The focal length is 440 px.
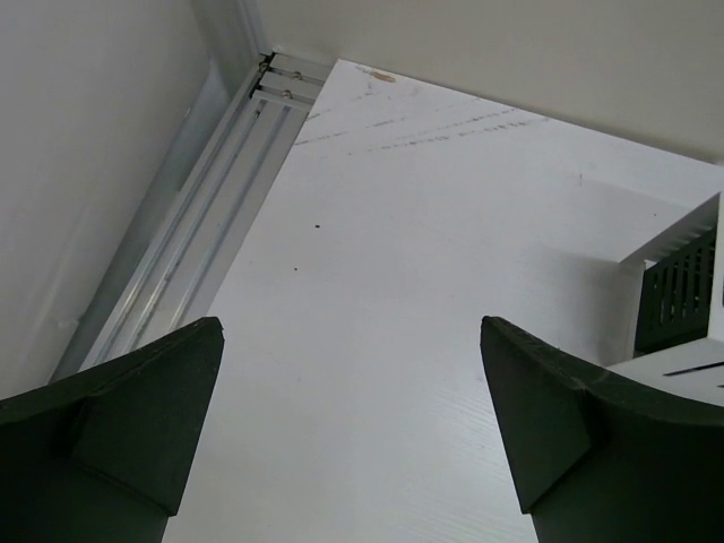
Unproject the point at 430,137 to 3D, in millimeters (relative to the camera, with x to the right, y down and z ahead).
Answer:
(69, -149, 467)

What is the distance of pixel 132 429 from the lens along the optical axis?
0.303ft

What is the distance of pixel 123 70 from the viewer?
0.417 metres

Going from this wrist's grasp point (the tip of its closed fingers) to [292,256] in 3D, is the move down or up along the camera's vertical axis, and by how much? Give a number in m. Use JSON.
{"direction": "up", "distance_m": 0.037}

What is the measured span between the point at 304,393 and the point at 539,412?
29.7 centimetres

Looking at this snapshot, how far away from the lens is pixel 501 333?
0.126m

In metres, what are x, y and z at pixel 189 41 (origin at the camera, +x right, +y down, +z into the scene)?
(-0.204, -0.274, 0.508)

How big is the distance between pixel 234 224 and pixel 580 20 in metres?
0.363

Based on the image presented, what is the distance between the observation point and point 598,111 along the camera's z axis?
17.82 inches

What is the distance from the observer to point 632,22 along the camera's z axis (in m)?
0.364

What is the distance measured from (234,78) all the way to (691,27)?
0.470m

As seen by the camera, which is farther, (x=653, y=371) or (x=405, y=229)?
(x=405, y=229)

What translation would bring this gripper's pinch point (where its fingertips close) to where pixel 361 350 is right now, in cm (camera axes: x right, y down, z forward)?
(0.2, 4.7, 23.8)

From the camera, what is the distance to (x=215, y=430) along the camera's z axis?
0.363m

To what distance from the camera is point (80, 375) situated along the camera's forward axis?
0.312 feet

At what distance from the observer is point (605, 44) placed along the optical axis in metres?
0.388

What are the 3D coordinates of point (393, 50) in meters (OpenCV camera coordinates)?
(0.030, -0.244, 0.472)

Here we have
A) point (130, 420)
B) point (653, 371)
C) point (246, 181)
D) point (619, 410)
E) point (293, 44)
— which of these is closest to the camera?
point (619, 410)

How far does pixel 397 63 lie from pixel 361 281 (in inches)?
10.00

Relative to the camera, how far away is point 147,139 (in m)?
0.481

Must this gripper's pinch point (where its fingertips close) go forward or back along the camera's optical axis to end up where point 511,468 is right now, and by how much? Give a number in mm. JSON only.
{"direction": "back", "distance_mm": 31}

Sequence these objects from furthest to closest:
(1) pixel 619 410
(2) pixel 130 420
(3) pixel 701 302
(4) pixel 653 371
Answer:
(4) pixel 653 371 > (3) pixel 701 302 > (2) pixel 130 420 > (1) pixel 619 410

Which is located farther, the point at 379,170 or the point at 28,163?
the point at 379,170

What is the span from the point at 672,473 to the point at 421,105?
477 millimetres

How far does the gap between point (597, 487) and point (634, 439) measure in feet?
0.052

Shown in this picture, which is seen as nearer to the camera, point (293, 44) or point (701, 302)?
point (701, 302)

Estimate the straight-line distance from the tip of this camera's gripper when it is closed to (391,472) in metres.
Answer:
0.247
